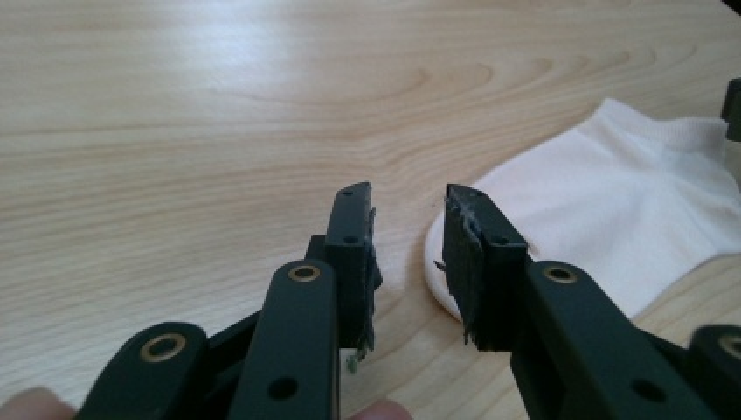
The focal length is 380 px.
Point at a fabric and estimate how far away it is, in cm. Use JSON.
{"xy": [619, 196], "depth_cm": 17.2}
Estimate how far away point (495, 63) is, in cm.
20.4
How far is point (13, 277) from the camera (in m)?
0.091
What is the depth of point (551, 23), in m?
0.251
